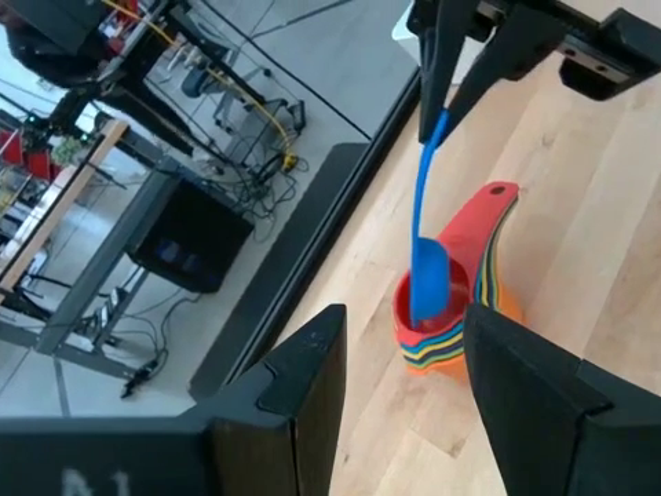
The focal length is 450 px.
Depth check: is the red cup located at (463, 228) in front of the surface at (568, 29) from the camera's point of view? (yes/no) no
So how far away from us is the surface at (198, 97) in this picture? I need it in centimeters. 358.1 centimeters
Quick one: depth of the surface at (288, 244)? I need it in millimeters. 2277 millimeters
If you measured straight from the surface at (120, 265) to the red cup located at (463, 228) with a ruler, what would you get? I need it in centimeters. 283.5 centimeters
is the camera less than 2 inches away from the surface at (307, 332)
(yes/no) no
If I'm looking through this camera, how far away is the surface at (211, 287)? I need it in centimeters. 256.4 centimeters
